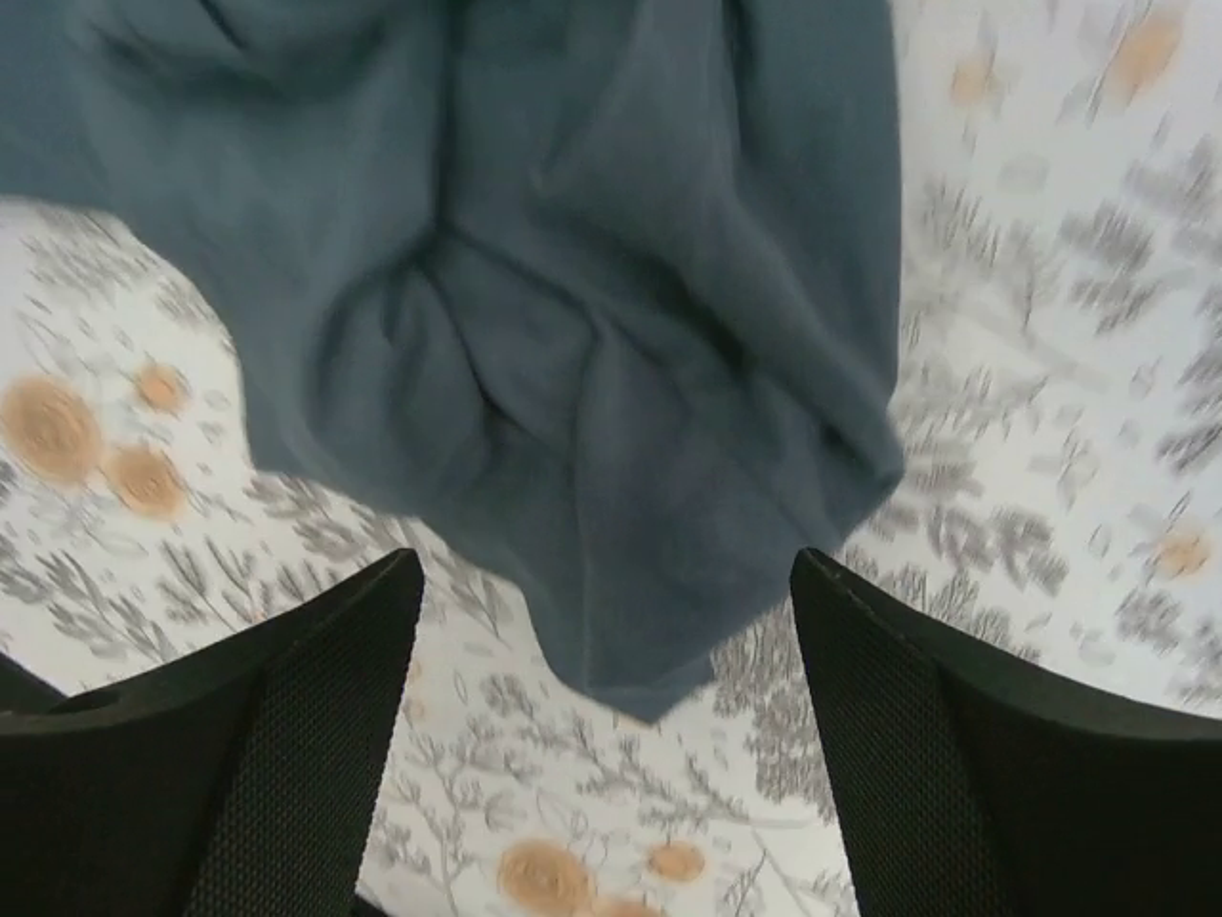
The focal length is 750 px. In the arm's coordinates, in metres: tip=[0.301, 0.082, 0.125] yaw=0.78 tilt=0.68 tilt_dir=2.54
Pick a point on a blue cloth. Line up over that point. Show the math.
Blue cloth: pixel (545, 266)
Spot straight below the gripper: (636, 499)
Gap right in the picture ≈ -0.024 m
Gap up in the picture ≈ 0.061 m
Picture right, in the arm's axes = (cos(yaw), sin(yaw)) = (cos(0.78), sin(0.78)) = (0.711, 0.703)
Picture up, in the arm's axes = (-sin(yaw), cos(yaw)) = (-0.703, 0.711)
Move = gap right * picture right + gap up * picture up = -0.024 * (0.711, 0.703) + 0.061 * (-0.703, 0.711) = (-0.060, 0.026) m
Goal = tip + move = (0.301, 0.082) + (-0.060, 0.026) = (0.241, 0.108) m
Distance to move = sqrt((-0.060)^2 + 0.026^2) = 0.065 m
Lined up before the move (within 0.02 m)? 0.065 >= 0.02, so no
